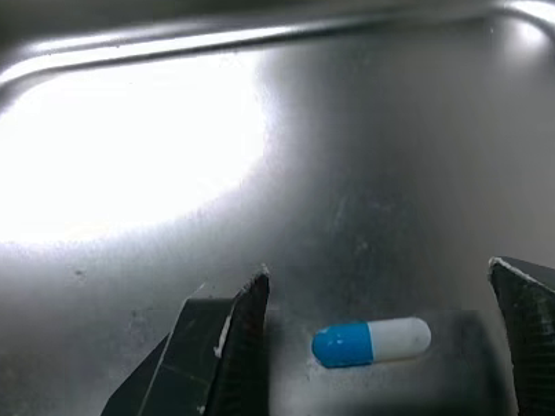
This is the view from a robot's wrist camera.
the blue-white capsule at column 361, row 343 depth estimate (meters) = 0.101
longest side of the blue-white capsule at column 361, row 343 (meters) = 0.023
